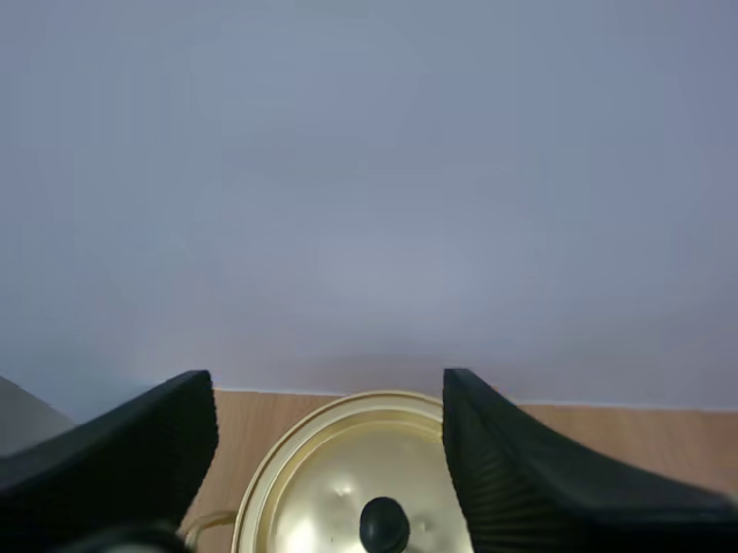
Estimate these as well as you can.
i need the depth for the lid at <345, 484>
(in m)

Somewhere near 0.26 m.

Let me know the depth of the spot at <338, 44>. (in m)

That's 0.16 m.

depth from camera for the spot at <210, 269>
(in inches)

About 10 in from the camera.

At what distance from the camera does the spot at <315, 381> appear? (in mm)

Somewhere near 364 mm.

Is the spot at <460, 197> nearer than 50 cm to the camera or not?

Yes

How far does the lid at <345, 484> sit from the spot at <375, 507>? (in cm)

~4 cm

